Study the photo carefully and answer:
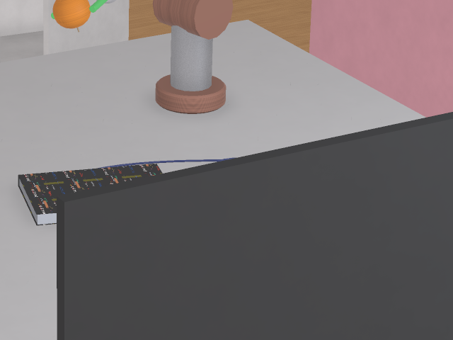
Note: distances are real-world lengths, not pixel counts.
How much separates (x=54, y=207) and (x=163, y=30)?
2.805 meters

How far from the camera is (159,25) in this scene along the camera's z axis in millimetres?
6056

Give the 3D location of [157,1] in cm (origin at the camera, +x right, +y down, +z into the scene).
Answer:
(-12.4, -30.4, 366.9)

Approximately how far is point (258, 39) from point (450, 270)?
4.551 feet

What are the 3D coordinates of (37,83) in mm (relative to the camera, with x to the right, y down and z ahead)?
(-354, -161, 3811)

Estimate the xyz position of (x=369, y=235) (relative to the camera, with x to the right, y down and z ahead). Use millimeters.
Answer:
(186, 86, 2668)

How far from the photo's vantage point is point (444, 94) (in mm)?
3933

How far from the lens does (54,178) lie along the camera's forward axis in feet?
11.012

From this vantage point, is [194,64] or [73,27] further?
[194,64]

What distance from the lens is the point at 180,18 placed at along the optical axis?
3.639 meters

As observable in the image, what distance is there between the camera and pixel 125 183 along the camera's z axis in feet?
8.024

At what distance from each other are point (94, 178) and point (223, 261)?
0.847 meters

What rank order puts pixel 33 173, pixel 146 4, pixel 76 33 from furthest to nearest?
pixel 146 4, pixel 76 33, pixel 33 173

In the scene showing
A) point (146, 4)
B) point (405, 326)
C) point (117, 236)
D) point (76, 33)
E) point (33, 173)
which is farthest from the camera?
point (146, 4)

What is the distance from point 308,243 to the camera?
2.617m

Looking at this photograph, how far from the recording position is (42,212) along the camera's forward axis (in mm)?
3234

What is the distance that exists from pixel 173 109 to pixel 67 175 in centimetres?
38.3

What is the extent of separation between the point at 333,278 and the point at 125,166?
828 mm

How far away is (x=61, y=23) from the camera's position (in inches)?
135.66

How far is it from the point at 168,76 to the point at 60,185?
506 mm

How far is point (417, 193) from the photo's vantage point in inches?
105.77

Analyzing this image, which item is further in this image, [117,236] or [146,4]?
[146,4]
